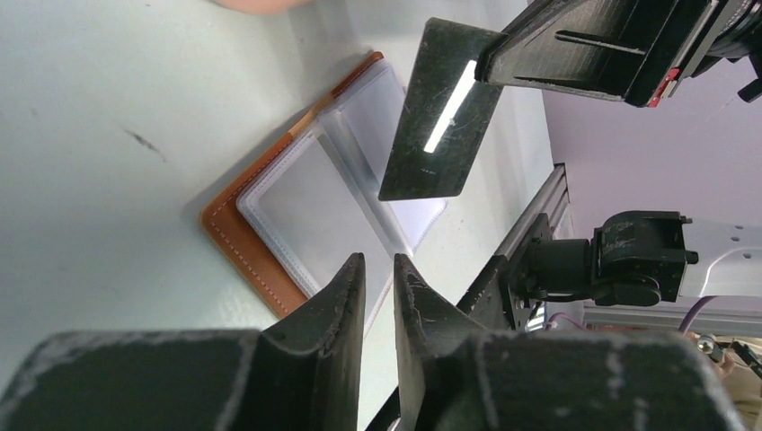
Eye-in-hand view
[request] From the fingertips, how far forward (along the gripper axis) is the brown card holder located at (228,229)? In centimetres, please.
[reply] Around 0.6 centimetres forward.
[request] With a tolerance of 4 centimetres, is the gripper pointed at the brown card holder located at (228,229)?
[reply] No.
